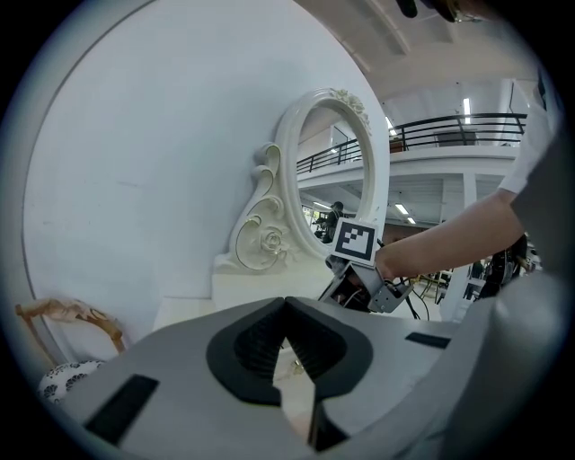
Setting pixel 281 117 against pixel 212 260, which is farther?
pixel 281 117

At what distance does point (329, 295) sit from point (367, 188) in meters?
0.598

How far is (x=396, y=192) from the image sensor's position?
322.8 cm

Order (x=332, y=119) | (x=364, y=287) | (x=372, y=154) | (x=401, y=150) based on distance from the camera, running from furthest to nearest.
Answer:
1. (x=401, y=150)
2. (x=372, y=154)
3. (x=332, y=119)
4. (x=364, y=287)

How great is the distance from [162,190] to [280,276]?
35.7cm

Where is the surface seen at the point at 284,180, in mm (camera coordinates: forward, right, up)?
(320, -4, 116)

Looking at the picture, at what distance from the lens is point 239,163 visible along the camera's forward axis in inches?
12.15

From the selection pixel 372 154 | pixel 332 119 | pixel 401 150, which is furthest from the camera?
pixel 401 150

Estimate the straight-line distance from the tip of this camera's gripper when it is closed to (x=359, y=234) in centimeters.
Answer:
13.0

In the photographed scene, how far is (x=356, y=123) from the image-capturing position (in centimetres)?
48.6

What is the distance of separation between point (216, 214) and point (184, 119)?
9.78 inches

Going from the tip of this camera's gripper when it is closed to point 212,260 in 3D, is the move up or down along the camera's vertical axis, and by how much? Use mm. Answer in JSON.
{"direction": "down", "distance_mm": 29}

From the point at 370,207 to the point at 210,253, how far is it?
2.120 ft

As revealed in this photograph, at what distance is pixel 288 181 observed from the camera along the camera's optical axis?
325 mm

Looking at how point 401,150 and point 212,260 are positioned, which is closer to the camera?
point 212,260

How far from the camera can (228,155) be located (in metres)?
0.293

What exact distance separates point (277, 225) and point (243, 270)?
0.137 meters

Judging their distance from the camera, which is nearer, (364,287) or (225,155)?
(364,287)

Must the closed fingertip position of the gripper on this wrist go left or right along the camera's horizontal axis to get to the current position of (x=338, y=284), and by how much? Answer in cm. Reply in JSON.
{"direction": "right", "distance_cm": 6.6}

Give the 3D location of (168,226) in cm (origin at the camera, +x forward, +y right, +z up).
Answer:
(24.7, -26.1, 0.2)

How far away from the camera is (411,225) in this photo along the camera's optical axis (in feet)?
16.184

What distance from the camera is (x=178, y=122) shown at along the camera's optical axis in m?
0.217

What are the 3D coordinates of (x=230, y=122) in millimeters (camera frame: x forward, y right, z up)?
(278, -140, 265)

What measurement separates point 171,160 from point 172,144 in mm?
39

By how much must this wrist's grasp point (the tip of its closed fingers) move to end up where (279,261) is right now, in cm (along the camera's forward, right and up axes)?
(24.9, -2.5, -3.9)

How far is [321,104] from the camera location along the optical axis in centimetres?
37.1

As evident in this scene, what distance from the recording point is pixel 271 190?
1.041 feet
